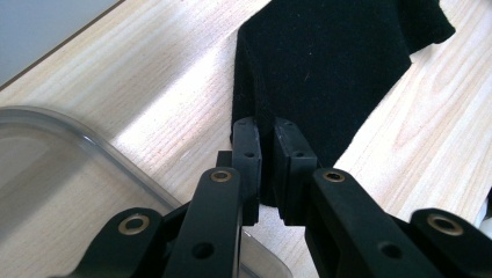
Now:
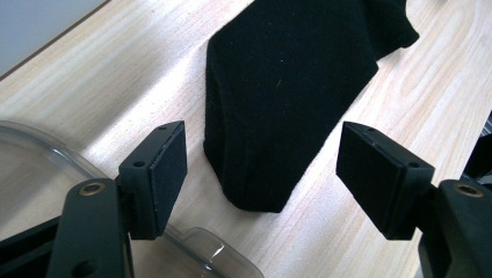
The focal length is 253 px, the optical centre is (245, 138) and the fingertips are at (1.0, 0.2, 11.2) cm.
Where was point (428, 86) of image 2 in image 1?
[462, 82]
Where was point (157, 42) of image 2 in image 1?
[185, 31]
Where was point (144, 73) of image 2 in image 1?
[173, 63]
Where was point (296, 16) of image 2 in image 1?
[325, 8]
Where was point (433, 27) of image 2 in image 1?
[468, 21]
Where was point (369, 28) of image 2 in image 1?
[401, 21]
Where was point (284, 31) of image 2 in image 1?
[313, 23]
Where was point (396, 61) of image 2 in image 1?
[428, 57]
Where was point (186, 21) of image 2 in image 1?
[214, 10]
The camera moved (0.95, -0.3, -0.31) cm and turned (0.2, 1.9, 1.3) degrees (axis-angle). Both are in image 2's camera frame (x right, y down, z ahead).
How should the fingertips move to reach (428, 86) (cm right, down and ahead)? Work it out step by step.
Match in image 1: (462, 82)
Lens distortion: small
With the camera's turn undone = (462, 82) rotated by (-0.2, -1.9, -1.3) degrees = (446, 80)
Parallax in x = 446 - 428 = 18 px
Pixels from centre = 446 - 245 = 201 px
Depth = (focal length × move right - pixels from centre × move ahead) / parallax = (253 × 0.95 - 201 × (-0.31)) / 18 = (240.35 - (-62.31)) / 18 = 302.66 / 18 = 16.8 cm
Right of the camera ≈ 12.3 cm
Down from the camera ≈ -3.5 cm
Offset = (right, down, depth) - fingertips = (12.3, -3.5, 16.8) - (1.0, 0.2, 11.2) = (11.3, -3.7, 5.6) cm
If I closed now, would that point be between the fingertips? no
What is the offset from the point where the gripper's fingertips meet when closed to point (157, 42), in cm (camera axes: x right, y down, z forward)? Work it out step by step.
Match in image 1: (185, 31)
Lens distortion: small
With the camera's turn undone = (185, 31) rotated by (-0.2, -1.9, -1.3) degrees = (174, 33)
Parallax in x = 174 - 157 = 17 px
Pixels from centre = 174 - 245 = -71 px
Depth = (focal length × move right - pixels from centre × move ahead) / parallax = (253 × 0.95 - (-71) × (-0.31)) / 17 = (240.35 - 22.01) / 17 = 218.34 / 17 = 12.8 cm
Right of the camera = (x - centre x) × depth / focal length = (157 - 245) × 12.8 / 253 = -4.5 cm
Down from the camera = (y - centre y) × depth / focal length = (42 - 138) × 12.8 / 253 = -4.9 cm
Offset = (right, down, depth) - fingertips = (-4.5, -4.9, 12.8) - (1.0, 0.2, 11.2) = (-5.5, -5.1, 1.6) cm
If I closed now, would that point be between the fingertips? no
